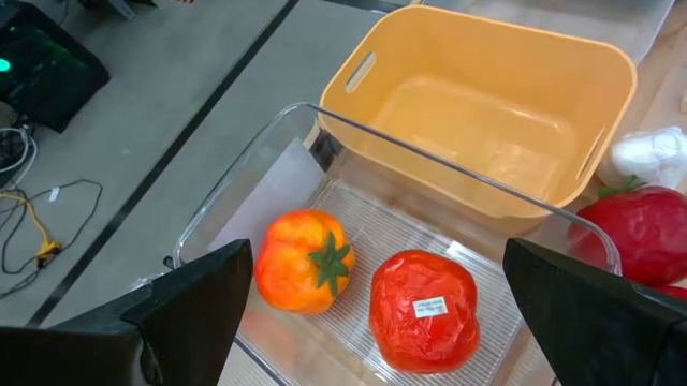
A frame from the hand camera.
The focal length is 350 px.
If sunlight bounced off a mirror at the orange-red tomato seen at 304,261 and landed on the red tomato seen at 424,309, which way in the frame would the reflected light travel, left or right?
=> right
To back off from the orange-red tomato seen at 304,261, should the gripper head left or right in the camera's view?
=> right
